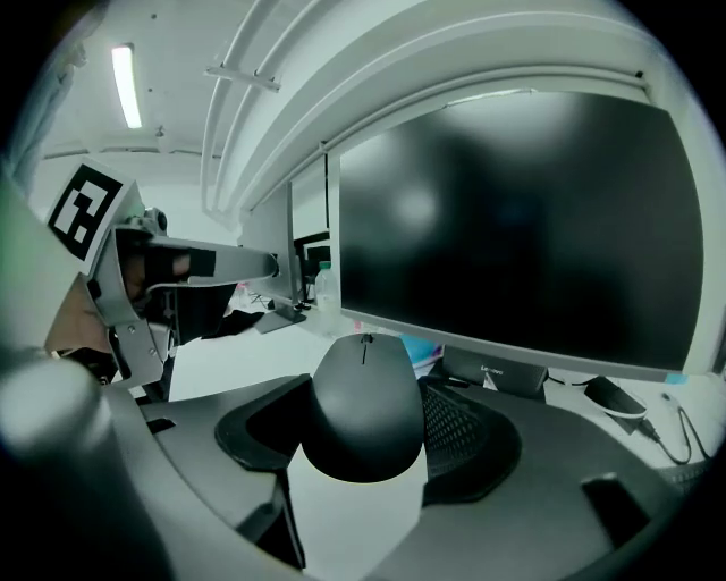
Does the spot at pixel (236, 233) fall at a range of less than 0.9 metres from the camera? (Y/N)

N

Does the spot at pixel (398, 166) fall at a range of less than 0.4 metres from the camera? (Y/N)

Y

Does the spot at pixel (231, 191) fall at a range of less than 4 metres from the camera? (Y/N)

Y

